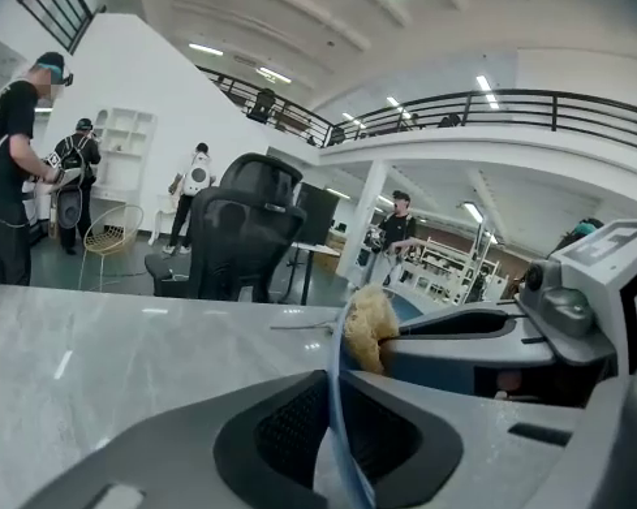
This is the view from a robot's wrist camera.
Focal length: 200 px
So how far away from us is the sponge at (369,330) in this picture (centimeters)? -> 10.4 centimeters
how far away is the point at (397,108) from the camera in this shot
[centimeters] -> 336.7 centimeters
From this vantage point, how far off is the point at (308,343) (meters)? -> 0.436 meters
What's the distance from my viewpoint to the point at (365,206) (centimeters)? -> 356.5 centimeters
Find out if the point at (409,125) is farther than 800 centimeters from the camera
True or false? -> false
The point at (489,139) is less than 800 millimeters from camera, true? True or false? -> false
